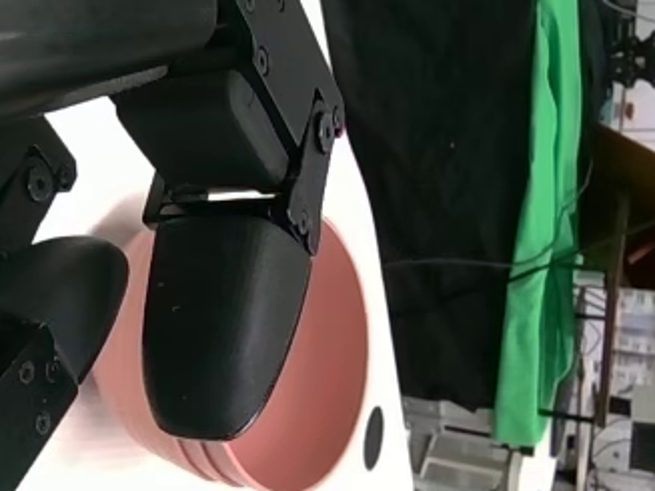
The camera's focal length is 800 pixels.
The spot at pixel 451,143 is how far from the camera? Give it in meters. 0.958 meters
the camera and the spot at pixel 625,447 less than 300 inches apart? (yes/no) yes
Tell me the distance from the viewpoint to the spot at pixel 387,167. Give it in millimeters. 990 millimeters
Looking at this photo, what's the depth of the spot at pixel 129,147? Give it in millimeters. 352 millimeters
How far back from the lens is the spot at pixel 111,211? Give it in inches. 13.5 inches
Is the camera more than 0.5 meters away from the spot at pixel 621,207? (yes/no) yes
